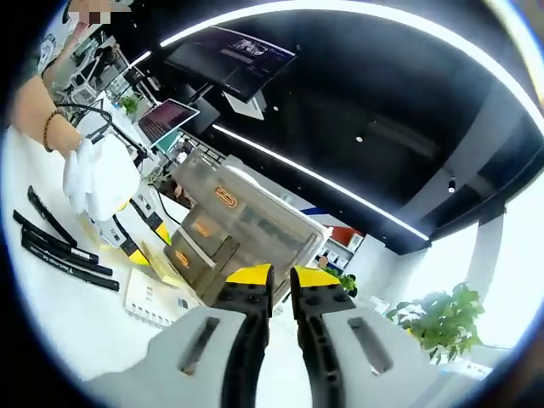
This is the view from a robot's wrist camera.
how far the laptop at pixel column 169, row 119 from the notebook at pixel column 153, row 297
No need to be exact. The Euclidean distance from the laptop at pixel column 169, row 119 to the notebook at pixel column 153, row 297 measures 2 feet.
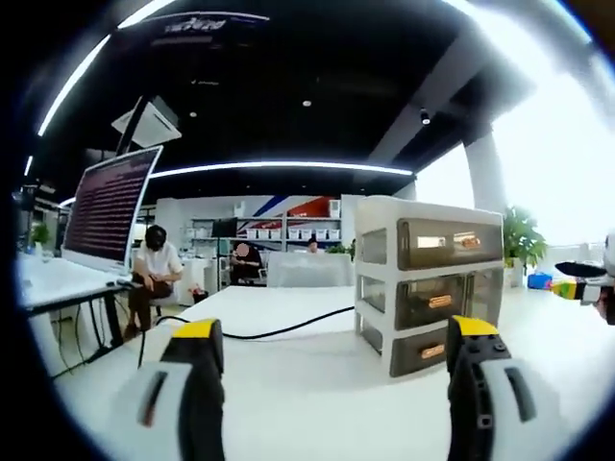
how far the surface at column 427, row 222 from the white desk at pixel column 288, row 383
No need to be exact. The Euclidean distance from the surface at column 427, row 222 to the white desk at pixel column 288, row 383 measures 1 foot.
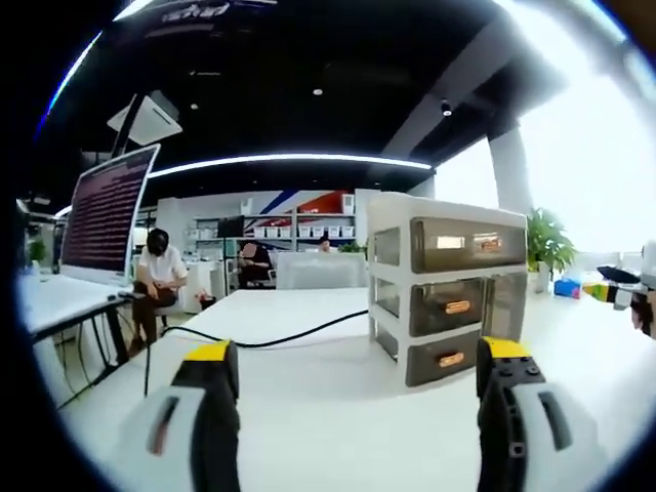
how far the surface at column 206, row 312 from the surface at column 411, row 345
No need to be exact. The Euclidean distance from the surface at column 206, row 312 to the surface at column 411, row 345 measures 2 feet.
